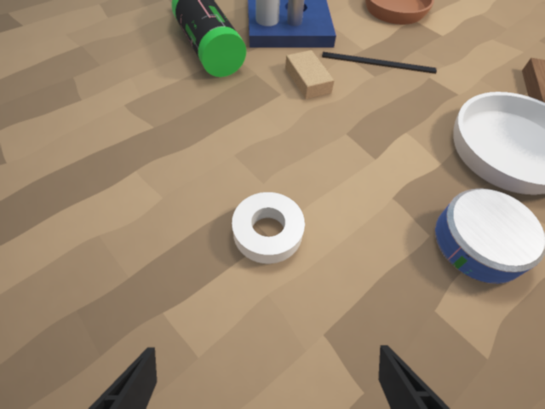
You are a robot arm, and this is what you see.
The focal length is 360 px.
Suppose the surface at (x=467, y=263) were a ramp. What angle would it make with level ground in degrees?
Around 90 degrees
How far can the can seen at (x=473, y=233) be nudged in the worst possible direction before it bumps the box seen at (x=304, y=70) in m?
Around 0.203 m
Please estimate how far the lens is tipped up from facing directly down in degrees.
Around 34 degrees
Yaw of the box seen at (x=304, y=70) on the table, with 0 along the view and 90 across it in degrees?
Around 24 degrees
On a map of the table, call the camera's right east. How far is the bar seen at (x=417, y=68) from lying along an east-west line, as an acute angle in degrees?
Around 11 degrees
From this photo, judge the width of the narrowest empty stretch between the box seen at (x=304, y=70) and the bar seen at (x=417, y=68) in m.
Around 0.022 m
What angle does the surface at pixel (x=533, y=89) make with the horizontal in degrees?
Around 90 degrees
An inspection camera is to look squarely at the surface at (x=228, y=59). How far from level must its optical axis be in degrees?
Around 0 degrees
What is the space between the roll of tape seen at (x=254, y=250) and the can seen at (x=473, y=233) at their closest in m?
Around 0.127 m
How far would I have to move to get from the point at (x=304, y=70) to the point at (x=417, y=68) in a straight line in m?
Around 0.164 m
